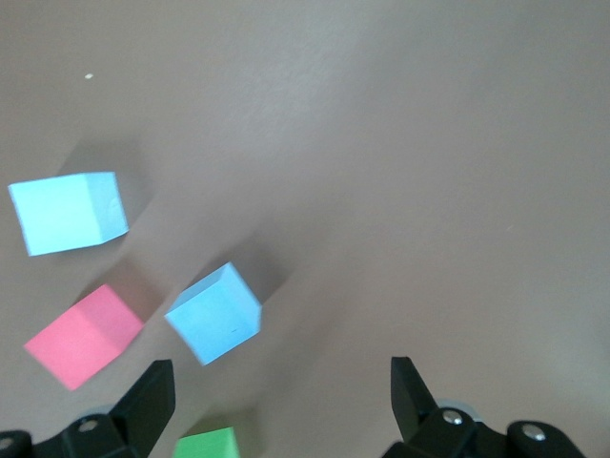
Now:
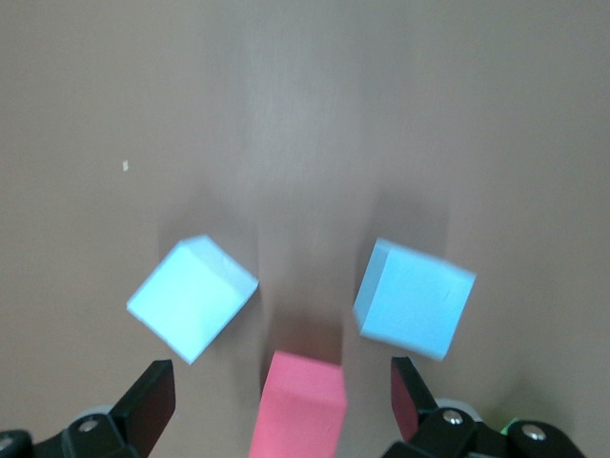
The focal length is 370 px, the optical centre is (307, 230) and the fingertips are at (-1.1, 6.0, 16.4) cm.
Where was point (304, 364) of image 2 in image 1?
[120, 306]
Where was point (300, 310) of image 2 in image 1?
[143, 269]
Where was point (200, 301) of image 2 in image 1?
[69, 221]
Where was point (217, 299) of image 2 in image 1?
[83, 228]
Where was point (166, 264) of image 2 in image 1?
[61, 180]
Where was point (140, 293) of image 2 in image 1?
[28, 183]
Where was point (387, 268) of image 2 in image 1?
[210, 288]
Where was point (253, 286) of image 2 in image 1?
[120, 232]
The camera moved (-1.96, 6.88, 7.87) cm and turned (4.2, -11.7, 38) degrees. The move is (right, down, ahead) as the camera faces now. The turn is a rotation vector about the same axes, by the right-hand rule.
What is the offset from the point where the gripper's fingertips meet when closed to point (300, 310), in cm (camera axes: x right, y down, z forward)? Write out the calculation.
Same point in image 1: (143, 269)
Lens distortion: small
Without the rotation = (143, 269) rotated by (-4.2, 11.7, -38) degrees = (284, 358)
Parallax in y = 358 - 310 = 48 px
Pixels from centre = 358 - 230 = 128 px
Depth = (focal length * move down - pixels from centre * move ahead) / parallax = (370 * 6.88 - 128 * 7.87) / 48 = (2545.6 - 1007.36) / 48 = 1538.24 / 48 = 32.0 cm
Right of the camera = (x - centre x) * depth / focal length = (300 - 307) * 32.0 / 370 = -0.6 cm
Down from the camera = (y - centre y) * depth / focal length = (310 - 230) * 32.0 / 370 = 6.9 cm
From the fingertips = (right, down, depth) - fingertips = (-0.6, 6.9, 32.0) - (-1.1, 6.0, 16.4) = (0.5, 0.9, 15.6) cm
Would the fingertips close on that exact spot? no
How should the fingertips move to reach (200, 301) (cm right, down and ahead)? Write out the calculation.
Same point in image 1: (69, 221)
Lens distortion: small
Without the rotation = (69, 221) rotated by (-4.2, 11.7, -38) degrees = (206, 360)
Parallax in y = 360 - 301 = 59 px
Pixels from centre = 360 - 230 = 130 px
Depth = (focal length * move down - pixels from centre * move ahead) / parallax = (370 * 6.88 - 130 * 7.87) / 59 = (2545.6 - 1023.1) / 59 = 1522.5 / 59 = 25.8 cm
Right of the camera = (x - centre x) * depth / focal length = (200 - 307) * 25.8 / 370 = -7.5 cm
Down from the camera = (y - centre y) * depth / focal length = (301 - 230) * 25.8 / 370 = 5.0 cm
From the fingertips = (right, down, depth) - fingertips = (-7.5, 5.0, 25.8) - (-1.1, 6.0, 16.4) = (-6.4, -1.0, 9.4) cm
Would the fingertips close on that exact spot? no
